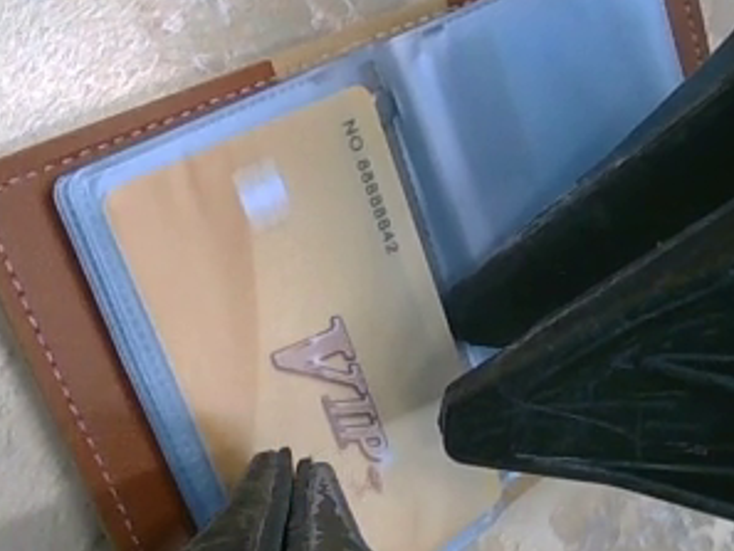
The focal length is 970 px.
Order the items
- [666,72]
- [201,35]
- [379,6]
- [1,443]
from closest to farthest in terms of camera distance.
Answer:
[1,443] → [201,35] → [379,6] → [666,72]

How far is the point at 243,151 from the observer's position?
0.510 feet

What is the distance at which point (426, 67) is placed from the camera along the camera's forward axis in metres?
0.18

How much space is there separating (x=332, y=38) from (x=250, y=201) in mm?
42

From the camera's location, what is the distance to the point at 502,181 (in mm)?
187

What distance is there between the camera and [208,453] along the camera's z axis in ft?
0.50

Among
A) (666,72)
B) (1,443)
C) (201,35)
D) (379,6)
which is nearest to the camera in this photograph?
(1,443)

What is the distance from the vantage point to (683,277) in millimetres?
134

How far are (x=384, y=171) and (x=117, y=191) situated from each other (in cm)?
5.0

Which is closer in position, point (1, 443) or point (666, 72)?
point (1, 443)

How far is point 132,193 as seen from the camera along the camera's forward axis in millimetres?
144

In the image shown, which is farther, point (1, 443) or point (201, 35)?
point (201, 35)

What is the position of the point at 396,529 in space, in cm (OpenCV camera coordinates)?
(0.5, 4.6, 17.4)

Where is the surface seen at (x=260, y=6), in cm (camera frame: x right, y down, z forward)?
(-1.9, -4.7, 17.0)

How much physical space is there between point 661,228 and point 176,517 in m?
0.10

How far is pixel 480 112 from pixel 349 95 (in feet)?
0.09

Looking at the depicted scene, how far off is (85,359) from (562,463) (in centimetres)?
7.6

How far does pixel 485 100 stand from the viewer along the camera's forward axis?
18.4 centimetres

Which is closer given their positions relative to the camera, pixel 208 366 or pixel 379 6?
pixel 208 366

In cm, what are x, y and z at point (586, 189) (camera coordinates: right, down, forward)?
(3.8, -1.5, 17.0)

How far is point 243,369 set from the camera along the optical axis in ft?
0.51

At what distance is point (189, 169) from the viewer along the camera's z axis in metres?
0.15

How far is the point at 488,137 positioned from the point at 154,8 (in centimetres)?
6.6
